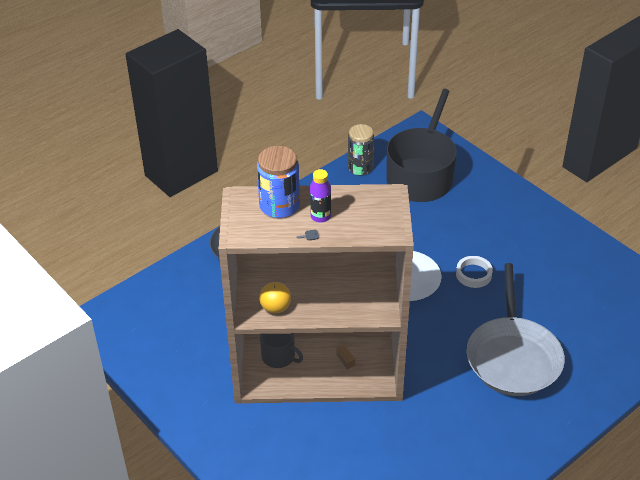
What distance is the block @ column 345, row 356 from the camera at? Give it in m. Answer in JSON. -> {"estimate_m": 2.74}
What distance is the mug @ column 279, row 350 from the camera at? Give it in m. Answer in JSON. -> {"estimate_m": 2.70}
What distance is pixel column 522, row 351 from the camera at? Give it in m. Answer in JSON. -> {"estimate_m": 2.79}
